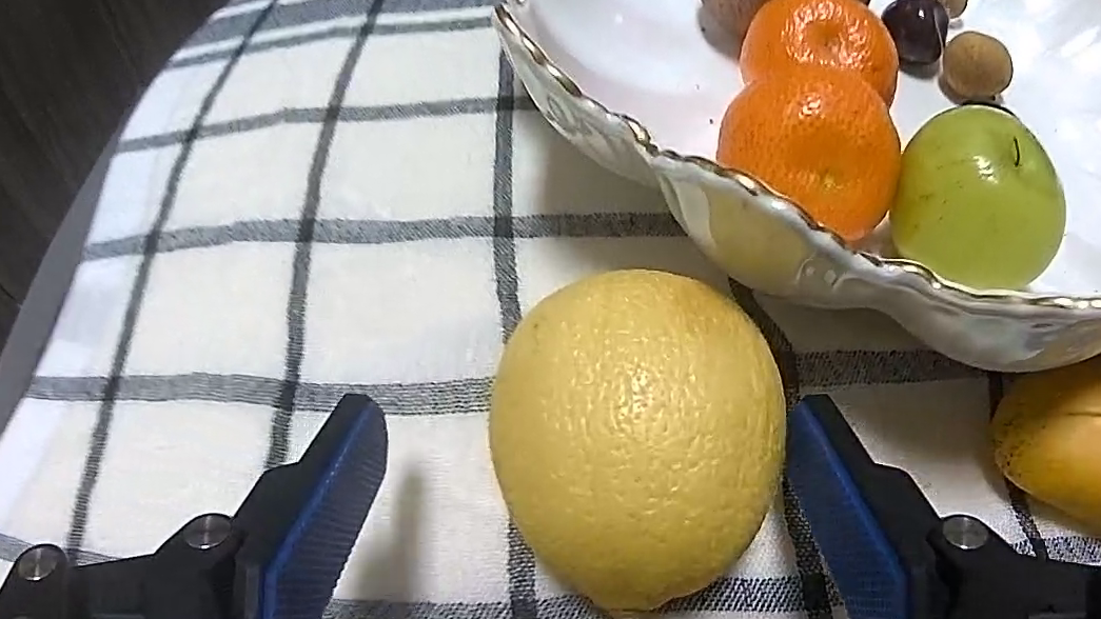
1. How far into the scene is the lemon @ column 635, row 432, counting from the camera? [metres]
0.095 m, roughly.
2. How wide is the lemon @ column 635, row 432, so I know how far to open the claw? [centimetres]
5.1 cm or so.
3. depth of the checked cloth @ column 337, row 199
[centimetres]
Around 19.3 cm.
